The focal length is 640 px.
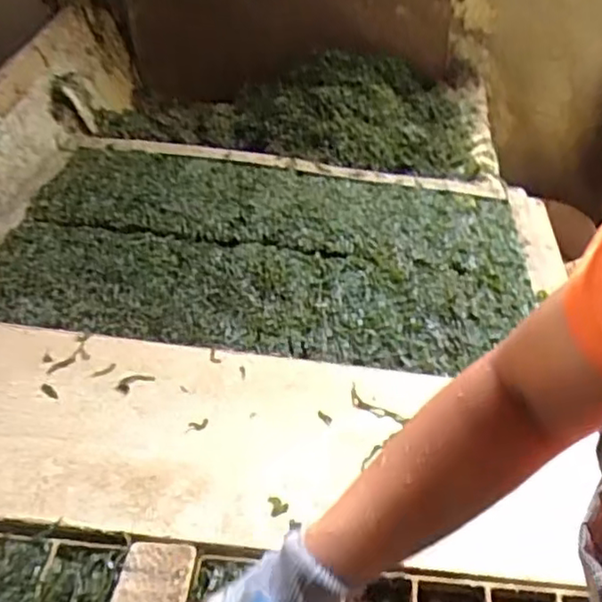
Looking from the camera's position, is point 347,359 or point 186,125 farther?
point 186,125

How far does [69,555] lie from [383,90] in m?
1.088

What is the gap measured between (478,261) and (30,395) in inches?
23.31

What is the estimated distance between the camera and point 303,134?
1229 millimetres

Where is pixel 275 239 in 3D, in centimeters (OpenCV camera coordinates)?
(-3.4, -8.4, 88.2)

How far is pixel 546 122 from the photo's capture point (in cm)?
163.2

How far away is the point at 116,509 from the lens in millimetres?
560

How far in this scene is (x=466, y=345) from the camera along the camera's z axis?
759mm

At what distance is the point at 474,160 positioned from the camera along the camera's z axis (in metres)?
1.304

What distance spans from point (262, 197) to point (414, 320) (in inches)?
12.39

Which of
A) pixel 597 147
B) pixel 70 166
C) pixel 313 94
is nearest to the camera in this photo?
pixel 70 166

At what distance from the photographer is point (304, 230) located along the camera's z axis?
90.0 cm

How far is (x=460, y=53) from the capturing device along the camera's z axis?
1.558m

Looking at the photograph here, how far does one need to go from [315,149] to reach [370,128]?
127 mm

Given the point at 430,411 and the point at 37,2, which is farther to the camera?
the point at 37,2

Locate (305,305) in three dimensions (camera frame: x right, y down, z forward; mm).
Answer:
(7, 6, 796)

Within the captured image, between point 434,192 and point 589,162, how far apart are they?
0.899 m

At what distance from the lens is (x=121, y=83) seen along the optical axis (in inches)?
59.51

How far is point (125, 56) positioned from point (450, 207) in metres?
0.921

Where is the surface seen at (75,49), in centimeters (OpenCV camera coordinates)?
(-47.7, -53.5, 138.2)

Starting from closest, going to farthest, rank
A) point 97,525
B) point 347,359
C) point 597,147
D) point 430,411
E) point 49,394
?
1. point 430,411
2. point 97,525
3. point 49,394
4. point 347,359
5. point 597,147

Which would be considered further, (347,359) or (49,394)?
(347,359)

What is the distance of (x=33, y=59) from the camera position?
1.194 meters
